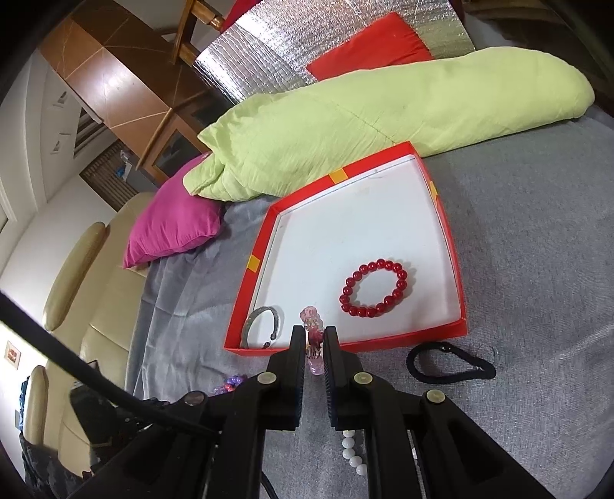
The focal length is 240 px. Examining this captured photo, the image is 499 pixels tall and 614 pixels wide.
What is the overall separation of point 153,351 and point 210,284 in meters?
0.27

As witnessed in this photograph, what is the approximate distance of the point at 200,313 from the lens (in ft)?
1.37

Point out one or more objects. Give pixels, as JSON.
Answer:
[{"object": "pink bracelet", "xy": [312, 321]}]

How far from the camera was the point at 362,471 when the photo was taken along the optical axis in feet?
0.40

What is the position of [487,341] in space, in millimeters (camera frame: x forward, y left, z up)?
(128, -126, -51)

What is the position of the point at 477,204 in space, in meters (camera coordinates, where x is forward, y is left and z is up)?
(0.192, -0.171, 0.068)

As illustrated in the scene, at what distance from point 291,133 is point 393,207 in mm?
209

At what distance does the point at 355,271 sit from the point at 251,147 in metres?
0.30

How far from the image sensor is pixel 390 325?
18.4 centimetres

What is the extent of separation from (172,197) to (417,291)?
2.145 ft

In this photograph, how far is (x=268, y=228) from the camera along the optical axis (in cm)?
39.4

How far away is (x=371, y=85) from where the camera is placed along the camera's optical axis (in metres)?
0.26

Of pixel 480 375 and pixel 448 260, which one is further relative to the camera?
pixel 448 260

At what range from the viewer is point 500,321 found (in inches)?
5.04

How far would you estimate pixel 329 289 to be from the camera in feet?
0.82

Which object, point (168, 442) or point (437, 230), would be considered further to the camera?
point (437, 230)

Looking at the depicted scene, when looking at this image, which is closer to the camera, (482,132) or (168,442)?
(168,442)

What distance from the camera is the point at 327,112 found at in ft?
0.98
